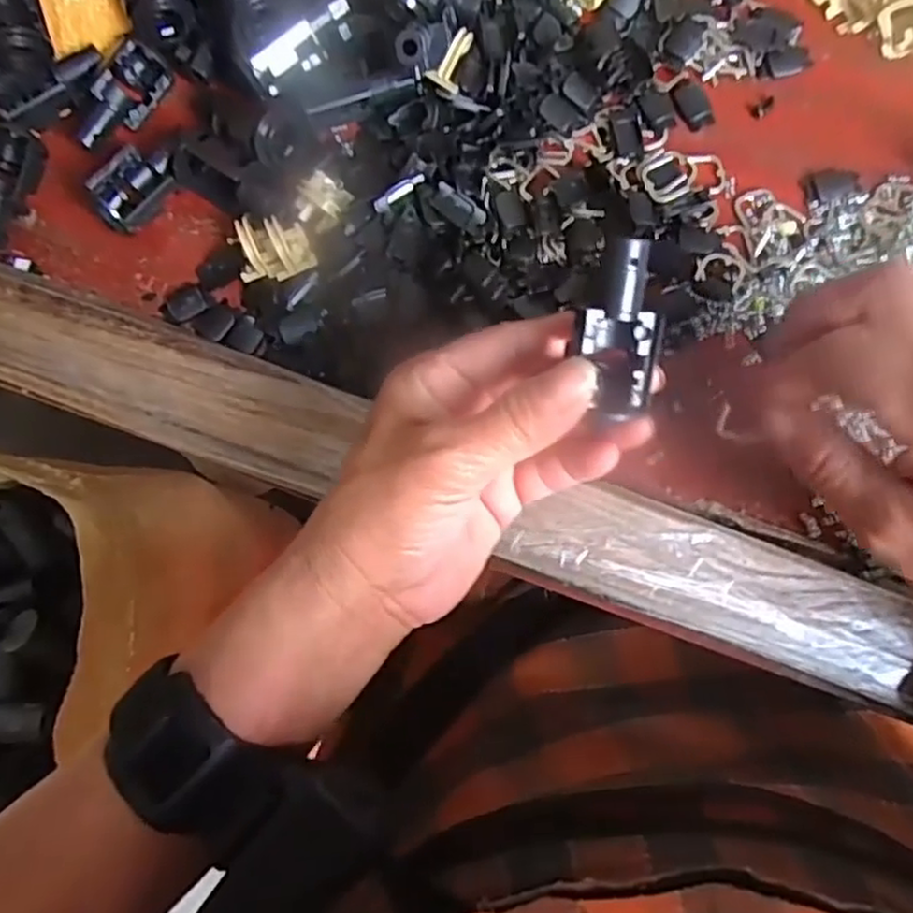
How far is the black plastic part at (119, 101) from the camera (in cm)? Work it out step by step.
Endpoints: (157, 53), (82, 146)
True span ≈ 5.4 cm
Apparent span = √((157 - 82)² + (146 - 53)²) = 119 px
Focal length ≈ 700 px
Depth = focal length × true span / apparent span = 700 × 5.4 / 119 = 31.8 cm
